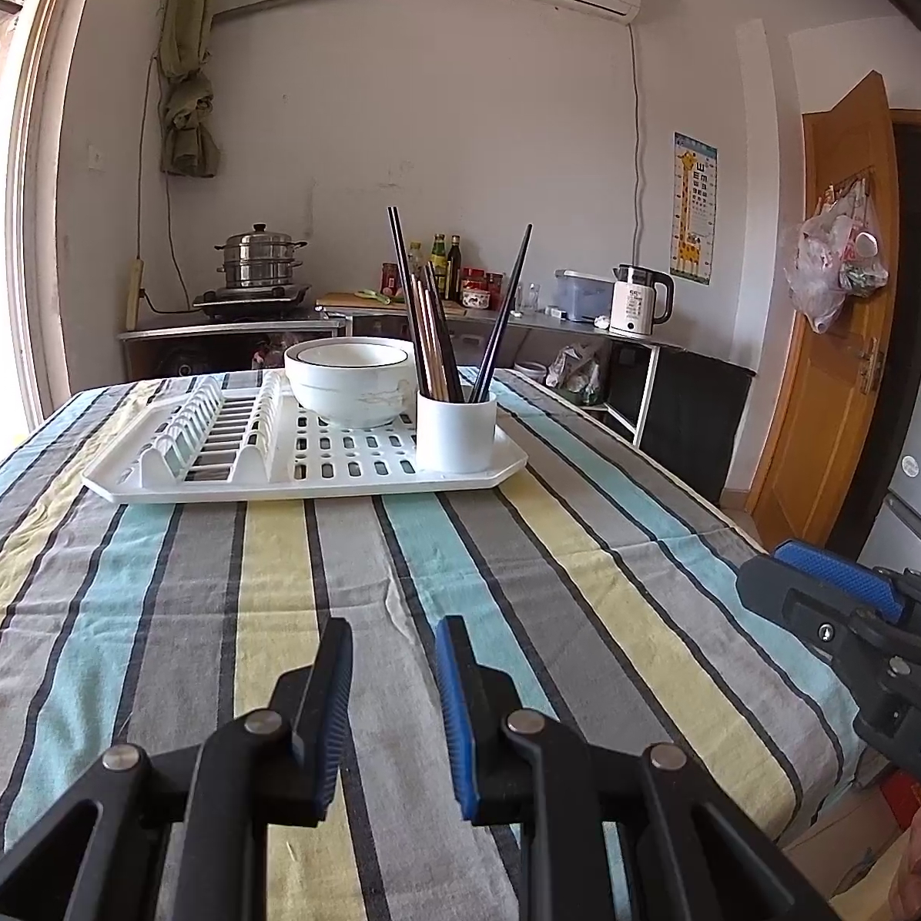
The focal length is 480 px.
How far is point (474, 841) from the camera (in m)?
0.142
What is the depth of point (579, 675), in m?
0.218
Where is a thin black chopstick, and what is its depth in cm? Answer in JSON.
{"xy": [503, 318], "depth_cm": 38.1}
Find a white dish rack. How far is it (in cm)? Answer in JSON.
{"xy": [212, 443], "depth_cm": 43.5}
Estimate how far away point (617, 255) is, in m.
1.537
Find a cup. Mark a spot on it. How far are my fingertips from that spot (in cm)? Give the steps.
Where the fingertips would meet: pixel (390, 632), depth ≈ 13.1 cm
Cup: pixel (456, 436), depth ≈ 37.1 cm
Ahead = object depth - fingertip depth = 37.1 - 13.1 = 24.0 cm
Right of the fingertips ≈ 5.2 cm
Down from the fingertips ≈ -9.2 cm
Distance = sqrt(ahead^2 + right^2 + down^2) = sqrt(24.0^2 + 5.2^2 + (-9.2)^2) = 26.2 cm
